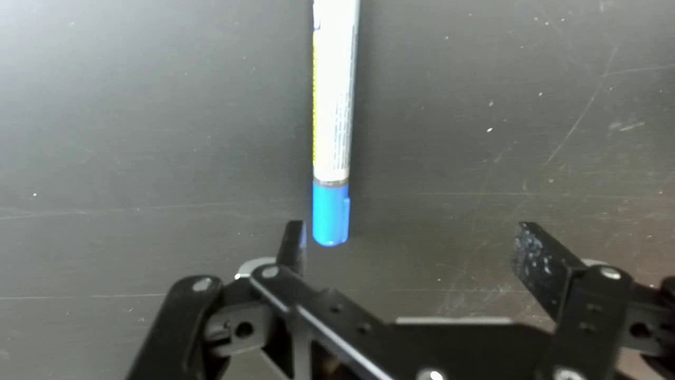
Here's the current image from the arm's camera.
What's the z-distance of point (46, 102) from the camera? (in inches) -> 7 in
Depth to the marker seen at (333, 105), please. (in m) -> 0.18 m
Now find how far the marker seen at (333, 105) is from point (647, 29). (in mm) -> 150 mm
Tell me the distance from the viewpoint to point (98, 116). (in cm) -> 19 cm
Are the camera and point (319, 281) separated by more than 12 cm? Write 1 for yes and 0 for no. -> 1
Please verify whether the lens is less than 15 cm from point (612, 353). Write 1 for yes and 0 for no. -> 1
